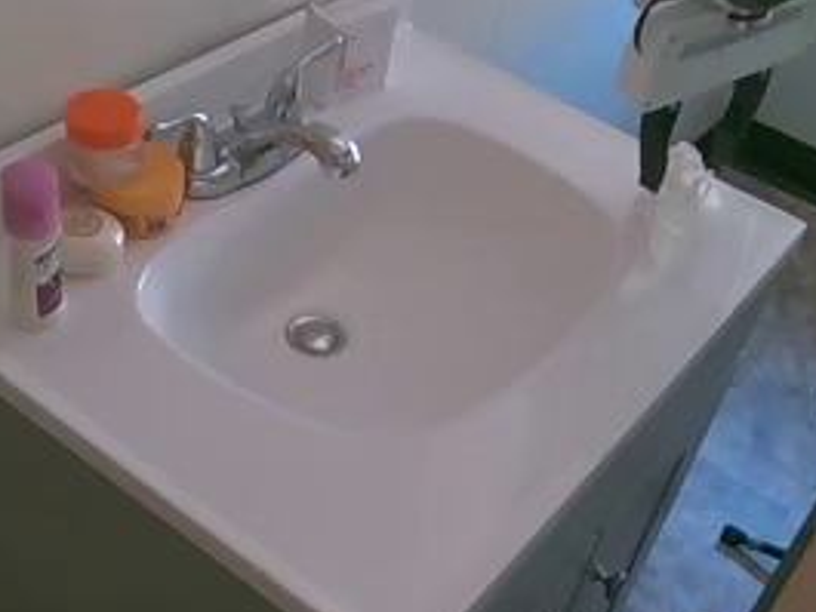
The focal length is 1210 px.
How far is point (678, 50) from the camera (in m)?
0.922
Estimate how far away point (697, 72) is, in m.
0.948
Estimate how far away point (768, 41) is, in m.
0.978
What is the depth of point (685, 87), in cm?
95.0
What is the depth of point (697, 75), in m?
0.950
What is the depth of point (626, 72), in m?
0.933
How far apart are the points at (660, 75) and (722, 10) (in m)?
0.067
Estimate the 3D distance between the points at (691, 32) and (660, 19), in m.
0.028
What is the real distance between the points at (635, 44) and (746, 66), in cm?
12.6
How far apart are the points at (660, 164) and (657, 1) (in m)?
0.158
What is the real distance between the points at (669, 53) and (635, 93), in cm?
3.9
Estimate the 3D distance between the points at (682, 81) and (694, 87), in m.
0.020
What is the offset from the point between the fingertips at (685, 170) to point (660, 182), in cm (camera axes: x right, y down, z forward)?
-3.0, 1.5, -3.3
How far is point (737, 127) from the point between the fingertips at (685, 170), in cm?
5.6
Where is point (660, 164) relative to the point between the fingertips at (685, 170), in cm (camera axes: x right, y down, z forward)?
-3.4, 0.2, -5.0
